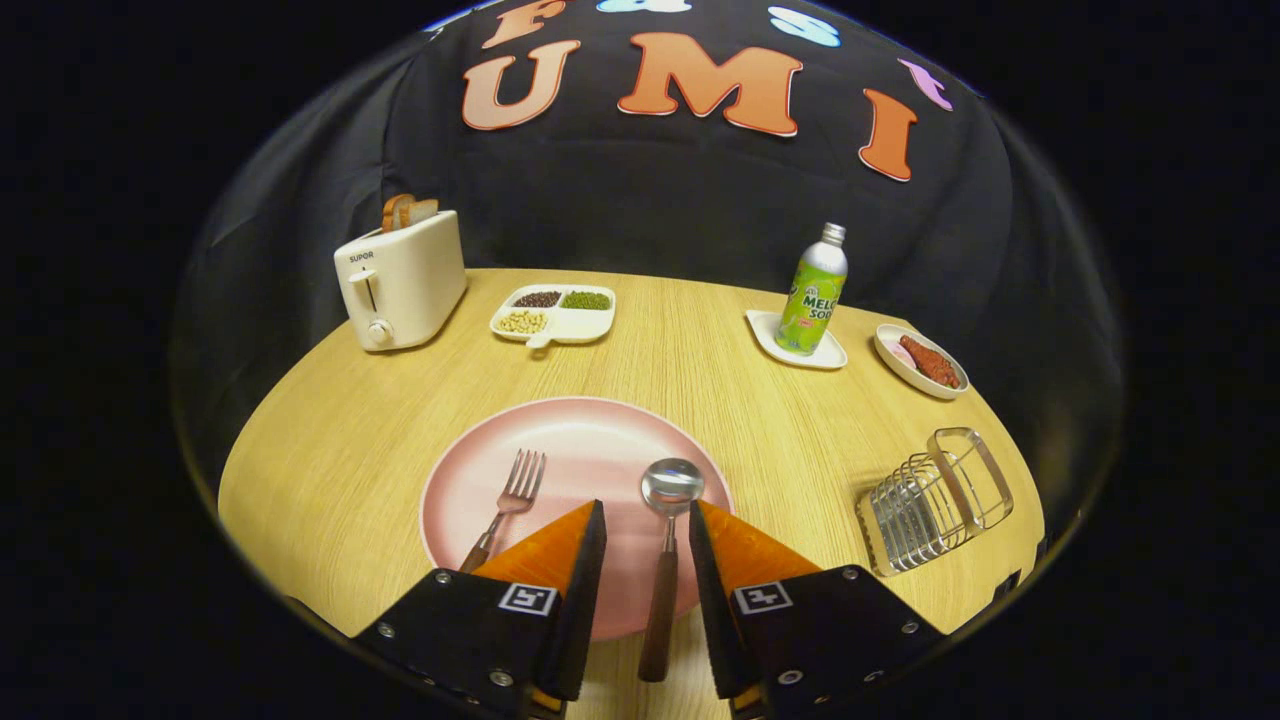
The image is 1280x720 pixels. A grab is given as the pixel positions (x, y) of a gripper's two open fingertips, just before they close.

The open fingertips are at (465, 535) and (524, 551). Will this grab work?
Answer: Yes

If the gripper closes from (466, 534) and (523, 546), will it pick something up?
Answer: Yes

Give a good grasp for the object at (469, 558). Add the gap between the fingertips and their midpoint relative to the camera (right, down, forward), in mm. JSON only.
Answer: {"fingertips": [[462, 544], [518, 568]], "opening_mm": 41, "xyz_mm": [-94, 125, 149]}

